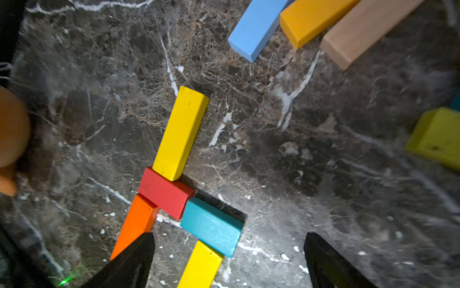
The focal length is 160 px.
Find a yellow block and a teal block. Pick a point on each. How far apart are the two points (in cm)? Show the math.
Yellow block: pixel (190, 104), depth ≈ 16.3 cm
Teal block: pixel (214, 227), depth ≈ 15.5 cm
Gap across the image ≈ 11.4 cm
Depth gap = 16.3 − 15.5 = 0.8 cm
Total distance = √(gap across the image² + depth gap²) = √(11.4² + 0.8²) = 11.4 cm
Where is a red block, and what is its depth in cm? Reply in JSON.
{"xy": [168, 194], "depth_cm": 17.1}
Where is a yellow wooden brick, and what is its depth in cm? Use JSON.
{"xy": [309, 16], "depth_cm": 13.1}
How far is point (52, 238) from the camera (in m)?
0.257
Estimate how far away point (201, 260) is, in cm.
16.0
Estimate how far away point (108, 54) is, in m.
0.220
